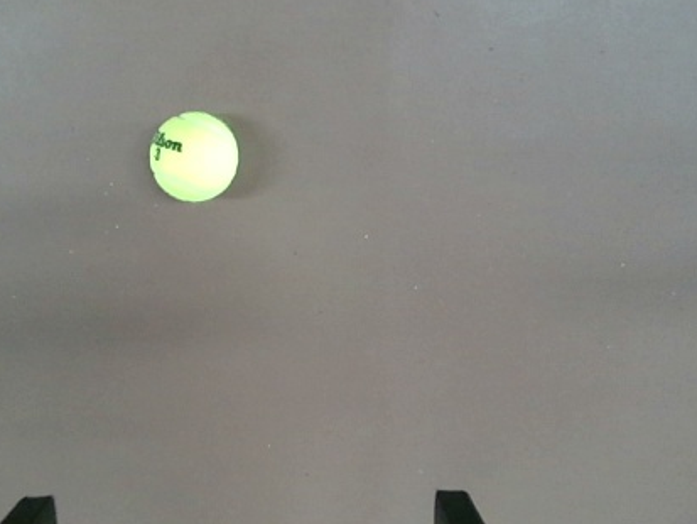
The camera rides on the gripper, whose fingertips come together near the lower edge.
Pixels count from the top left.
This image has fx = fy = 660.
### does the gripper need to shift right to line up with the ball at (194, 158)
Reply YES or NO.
NO

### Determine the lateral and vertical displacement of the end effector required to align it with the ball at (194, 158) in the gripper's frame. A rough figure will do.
left by 0.06 meters / up by 0.11 meters

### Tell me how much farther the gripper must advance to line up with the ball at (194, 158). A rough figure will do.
0.33 meters

